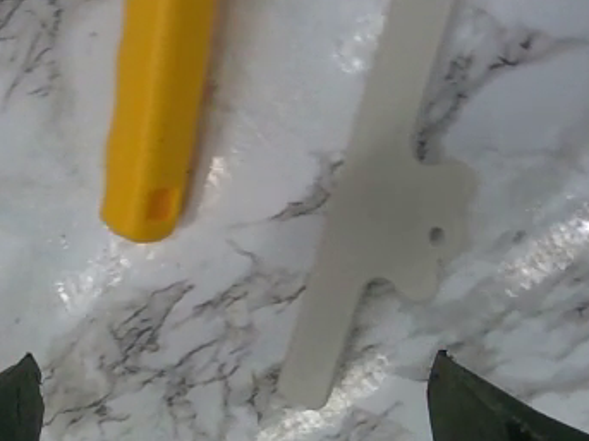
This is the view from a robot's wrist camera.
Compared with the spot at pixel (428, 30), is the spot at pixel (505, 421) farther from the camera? no
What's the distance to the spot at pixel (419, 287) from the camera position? Its depth is about 9.4 inches.
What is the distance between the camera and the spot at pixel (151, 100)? Looks like 8.2 inches.
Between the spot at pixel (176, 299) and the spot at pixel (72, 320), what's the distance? Around 1.7 inches, point to point.
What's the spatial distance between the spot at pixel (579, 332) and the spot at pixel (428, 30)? It comes to 4.5 inches.
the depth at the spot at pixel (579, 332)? Around 9.1 inches.
